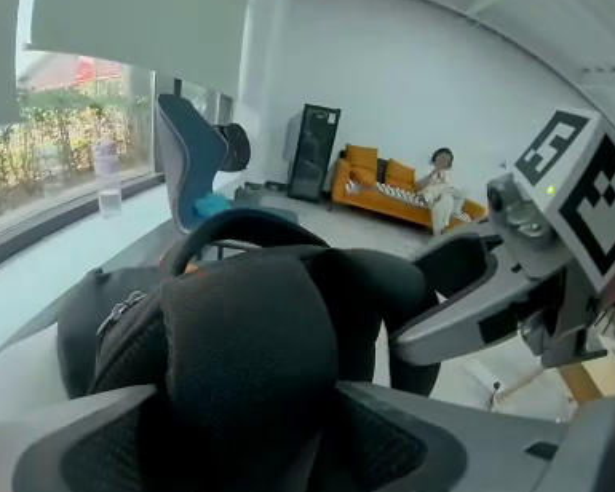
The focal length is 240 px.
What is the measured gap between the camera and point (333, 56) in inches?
107.62

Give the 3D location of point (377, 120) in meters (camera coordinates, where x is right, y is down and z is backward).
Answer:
(0.965, -1.635, -3.060)

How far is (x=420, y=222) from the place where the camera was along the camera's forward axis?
2895mm

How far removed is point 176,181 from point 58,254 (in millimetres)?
432

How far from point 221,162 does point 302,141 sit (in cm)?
207.7

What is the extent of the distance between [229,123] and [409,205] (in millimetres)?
2149

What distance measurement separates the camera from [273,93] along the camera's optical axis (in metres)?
2.49

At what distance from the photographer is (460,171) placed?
3.25 meters

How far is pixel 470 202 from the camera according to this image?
3.06 metres

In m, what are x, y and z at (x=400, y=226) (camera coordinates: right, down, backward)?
(1.188, -0.260, -3.115)

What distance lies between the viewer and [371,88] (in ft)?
9.50

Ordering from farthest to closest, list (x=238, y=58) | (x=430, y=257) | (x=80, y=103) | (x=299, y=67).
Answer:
(x=299, y=67) > (x=238, y=58) > (x=80, y=103) > (x=430, y=257)

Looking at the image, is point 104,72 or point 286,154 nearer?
point 104,72

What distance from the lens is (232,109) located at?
6.570ft

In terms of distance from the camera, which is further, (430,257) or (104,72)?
(104,72)

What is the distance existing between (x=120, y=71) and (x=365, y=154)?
2.85m

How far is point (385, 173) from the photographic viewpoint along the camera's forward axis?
3.24 metres

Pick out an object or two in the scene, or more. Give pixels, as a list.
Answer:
- black padded shoulder strap (249, 344)
